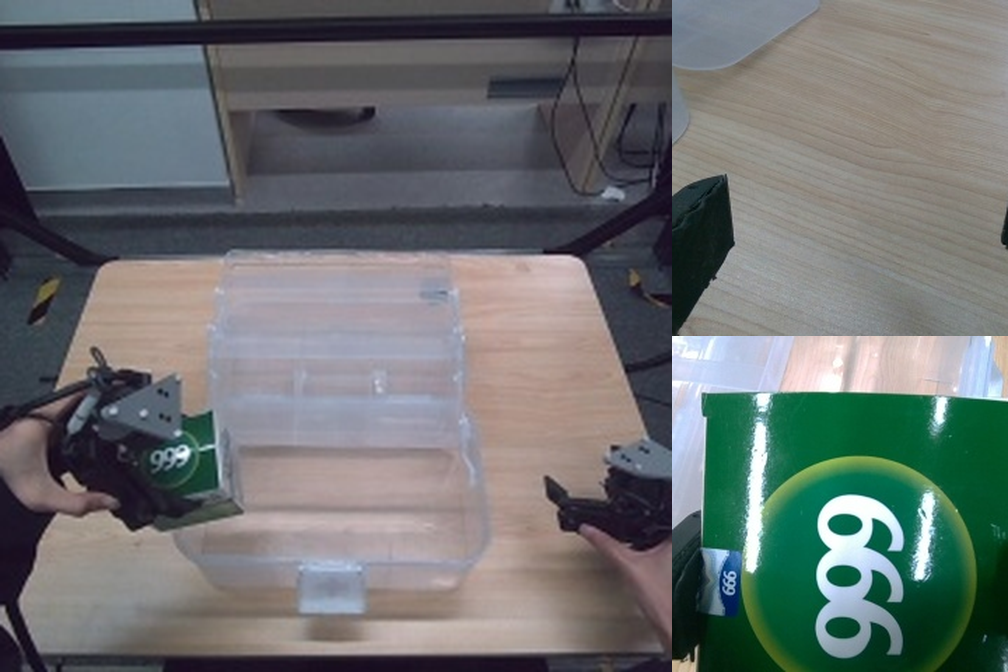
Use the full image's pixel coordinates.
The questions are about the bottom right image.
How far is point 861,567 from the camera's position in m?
0.072

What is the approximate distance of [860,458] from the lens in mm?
73

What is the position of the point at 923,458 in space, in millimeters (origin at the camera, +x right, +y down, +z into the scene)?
(19, -11, 73)

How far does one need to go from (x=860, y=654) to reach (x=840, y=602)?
13 millimetres

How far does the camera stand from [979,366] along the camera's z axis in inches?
8.60

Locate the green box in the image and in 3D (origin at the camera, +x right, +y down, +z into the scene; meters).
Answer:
(861, 545), at (0.005, 0.010, 0.072)

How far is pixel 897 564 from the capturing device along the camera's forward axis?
7.2cm

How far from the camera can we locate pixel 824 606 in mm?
71

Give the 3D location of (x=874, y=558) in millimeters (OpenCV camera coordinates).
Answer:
(8, 13, 72)

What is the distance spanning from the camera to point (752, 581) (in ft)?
0.233

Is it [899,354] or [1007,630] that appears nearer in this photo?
[1007,630]

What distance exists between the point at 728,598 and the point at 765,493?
0.027m

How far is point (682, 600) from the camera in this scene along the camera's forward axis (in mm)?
66

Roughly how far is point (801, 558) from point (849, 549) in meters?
0.011

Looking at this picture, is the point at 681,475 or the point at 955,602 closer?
the point at 955,602

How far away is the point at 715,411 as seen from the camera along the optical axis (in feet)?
0.239

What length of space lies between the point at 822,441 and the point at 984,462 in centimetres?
3.9

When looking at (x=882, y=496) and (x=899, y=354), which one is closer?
(x=882, y=496)
